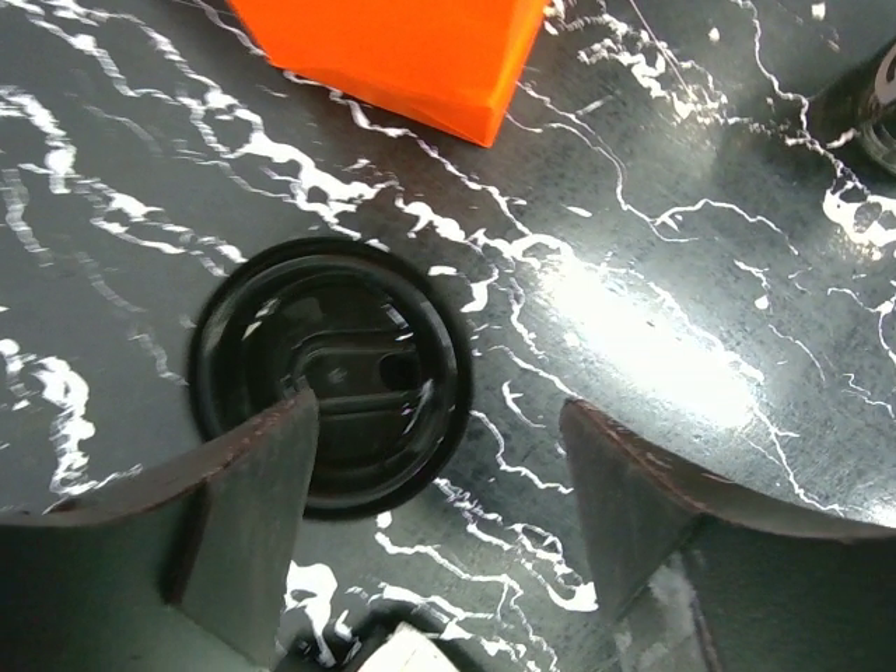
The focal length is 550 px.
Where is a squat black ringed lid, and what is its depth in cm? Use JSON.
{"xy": [333, 314], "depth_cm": 18.4}
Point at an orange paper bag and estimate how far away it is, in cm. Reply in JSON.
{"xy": [437, 62], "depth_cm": 18.2}
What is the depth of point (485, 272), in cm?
25.5
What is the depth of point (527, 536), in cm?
25.8
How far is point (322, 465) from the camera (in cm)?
18.5
